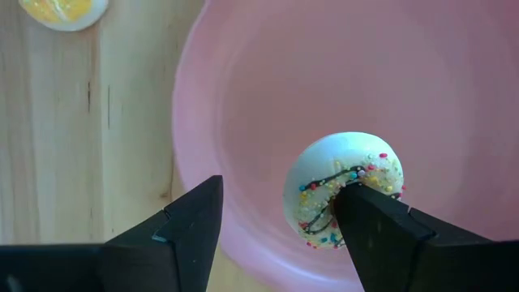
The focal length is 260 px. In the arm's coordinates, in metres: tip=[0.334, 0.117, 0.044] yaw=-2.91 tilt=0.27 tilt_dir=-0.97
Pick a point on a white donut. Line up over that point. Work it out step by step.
White donut: at (350, 157)
Where the gripper would land: (283, 190)
Offset right in the picture: about 0.023 m
Offset up in the picture: about 0.017 m
Picture right, in the arm's axes = (cos(yaw), sin(yaw)) = (cos(-2.91), sin(-2.91)) = (-0.973, -0.230)
Picture up, in the arm's axes = (-sin(yaw), cos(yaw)) = (0.230, -0.973)
Move = offset right * picture right + offset up * picture up = 0.023 * (-0.973, -0.230) + 0.017 * (0.230, -0.973) = (-0.018, -0.022) m
Goal = tip + move = (0.334, 0.117) + (-0.018, -0.022) = (0.316, 0.095) m
Length of the move = sqrt((-0.018)^2 + (-0.022)^2) = 0.028 m
Already lined up (within 0.02 m)? 0.028 >= 0.02, so no
